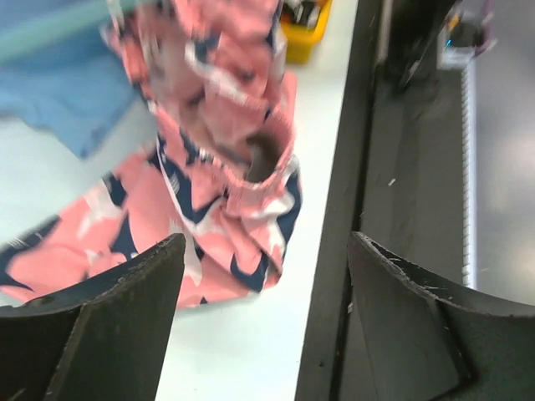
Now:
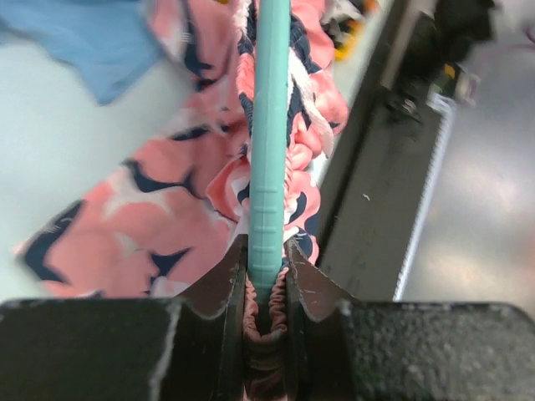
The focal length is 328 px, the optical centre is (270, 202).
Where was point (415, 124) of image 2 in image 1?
[429, 84]
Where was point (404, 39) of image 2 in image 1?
[388, 7]
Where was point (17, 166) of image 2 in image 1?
[7, 239]
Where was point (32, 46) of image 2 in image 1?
[14, 122]
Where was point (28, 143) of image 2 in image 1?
[15, 213]
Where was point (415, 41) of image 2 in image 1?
[400, 4]
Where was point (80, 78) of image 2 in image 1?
[59, 138]
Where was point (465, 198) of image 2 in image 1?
[522, 152]
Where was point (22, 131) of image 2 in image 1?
[10, 203]
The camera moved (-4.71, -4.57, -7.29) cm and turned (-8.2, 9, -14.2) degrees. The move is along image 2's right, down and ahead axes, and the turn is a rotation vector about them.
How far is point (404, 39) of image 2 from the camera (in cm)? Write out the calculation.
Match in image 1: (388, 7)
Lens distortion: small
Without the rotation = (388, 7) rotated by (8.2, -9, 14.2) degrees = (392, -17)
Disparity in y = -17 - 39 = -56 px
Pixels from centre = -17 - 202 = -219 px
Depth = (focal length · move down - pixels from centre · move ahead) / disparity = (328 · (-4.57) - (-219) · (-7.29)) / (-56) = (-1498.96 - 1596.51) / (-56) = -3095.47 / (-56) = 55.3 cm
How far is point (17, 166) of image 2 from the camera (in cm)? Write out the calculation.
Match in image 1: (7, 239)
Lens distortion: small
Without the rotation = (7, 239) rotated by (8.2, -9, 14.2) degrees = (-89, 111)
Disparity in x = -89 - 17 = -106 px
Pixels from centre = -89 - 270 = -359 px
Depth = (focal length · move right - pixels from centre · move ahead) / disparity = (328 · (-4.71) - (-359) · (-7.29)) / (-106) = (-1544.88 - 2617.11) / (-106) = -4161.99 / (-106) = 39.3 cm
